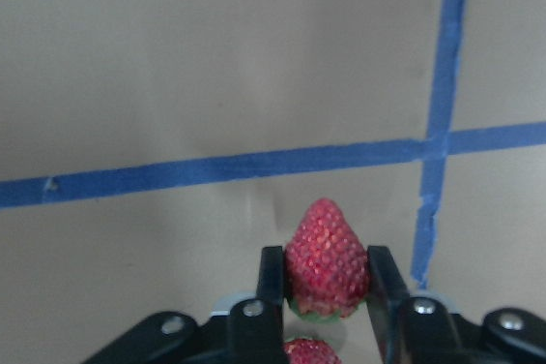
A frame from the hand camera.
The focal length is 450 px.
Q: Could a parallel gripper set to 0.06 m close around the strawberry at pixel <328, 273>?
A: yes
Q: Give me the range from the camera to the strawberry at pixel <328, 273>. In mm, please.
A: 141 mm
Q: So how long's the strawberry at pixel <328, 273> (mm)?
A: 40 mm
